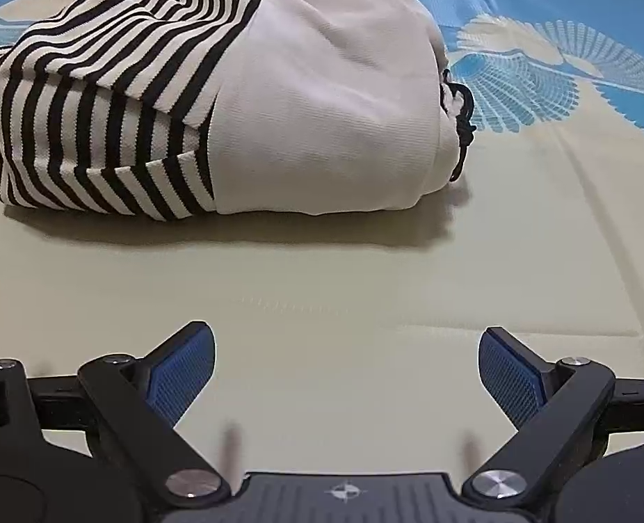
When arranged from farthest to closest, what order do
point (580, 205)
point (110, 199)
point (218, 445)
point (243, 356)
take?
point (580, 205)
point (110, 199)
point (243, 356)
point (218, 445)

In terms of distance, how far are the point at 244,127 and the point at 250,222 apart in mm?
63

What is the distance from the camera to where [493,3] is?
0.659 metres

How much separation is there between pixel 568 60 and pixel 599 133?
0.586 feet

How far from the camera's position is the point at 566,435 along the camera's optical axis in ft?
0.225

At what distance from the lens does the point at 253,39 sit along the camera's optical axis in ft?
0.847

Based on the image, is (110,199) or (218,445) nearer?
(218,445)

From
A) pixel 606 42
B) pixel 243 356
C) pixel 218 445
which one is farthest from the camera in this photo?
pixel 606 42

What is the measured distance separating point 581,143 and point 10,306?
42.0 centimetres

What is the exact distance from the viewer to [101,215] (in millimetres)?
289

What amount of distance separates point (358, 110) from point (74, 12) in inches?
7.87

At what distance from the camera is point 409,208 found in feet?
1.015

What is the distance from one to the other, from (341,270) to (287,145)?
0.070 meters

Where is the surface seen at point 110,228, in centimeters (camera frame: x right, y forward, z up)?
(-12.1, 28.1, 1.7)

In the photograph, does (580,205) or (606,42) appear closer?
(580,205)

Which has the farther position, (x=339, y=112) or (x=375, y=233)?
(x=375, y=233)

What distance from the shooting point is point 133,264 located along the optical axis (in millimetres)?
264

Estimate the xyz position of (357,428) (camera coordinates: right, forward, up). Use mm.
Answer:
(14, 207, -69)

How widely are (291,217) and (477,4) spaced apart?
541 millimetres

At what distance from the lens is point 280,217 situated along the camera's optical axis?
29.7cm

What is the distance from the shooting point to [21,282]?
0.247 meters

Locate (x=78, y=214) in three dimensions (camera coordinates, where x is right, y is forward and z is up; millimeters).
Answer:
(-145, 288, 25)

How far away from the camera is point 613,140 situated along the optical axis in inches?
15.41
